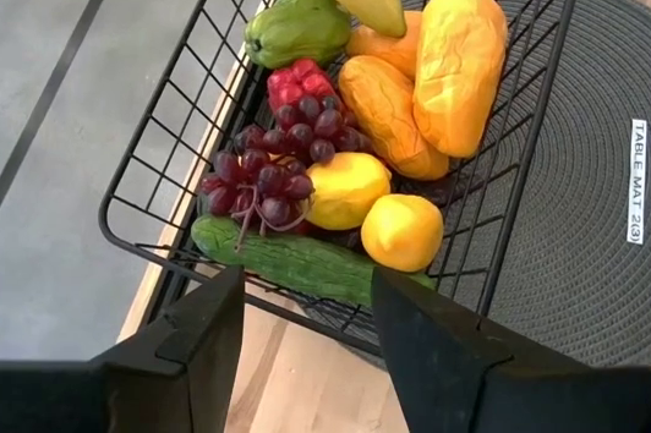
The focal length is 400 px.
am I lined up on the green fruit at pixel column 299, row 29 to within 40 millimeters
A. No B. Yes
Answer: A. No
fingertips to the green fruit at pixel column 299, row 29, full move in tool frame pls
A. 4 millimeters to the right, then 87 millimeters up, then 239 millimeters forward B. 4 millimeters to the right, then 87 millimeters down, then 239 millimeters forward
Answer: A. 4 millimeters to the right, then 87 millimeters up, then 239 millimeters forward
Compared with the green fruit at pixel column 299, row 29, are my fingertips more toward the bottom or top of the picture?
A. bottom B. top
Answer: A. bottom
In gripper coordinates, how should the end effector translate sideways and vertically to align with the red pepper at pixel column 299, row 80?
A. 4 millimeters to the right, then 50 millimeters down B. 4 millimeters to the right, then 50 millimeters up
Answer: B. 4 millimeters to the right, then 50 millimeters up
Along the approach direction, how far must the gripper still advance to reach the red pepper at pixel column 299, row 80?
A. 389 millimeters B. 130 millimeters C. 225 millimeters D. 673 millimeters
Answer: C. 225 millimeters
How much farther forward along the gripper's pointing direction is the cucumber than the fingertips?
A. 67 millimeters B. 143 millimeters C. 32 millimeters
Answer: B. 143 millimeters
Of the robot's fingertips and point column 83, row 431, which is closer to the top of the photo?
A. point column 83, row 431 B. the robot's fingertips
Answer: B. the robot's fingertips
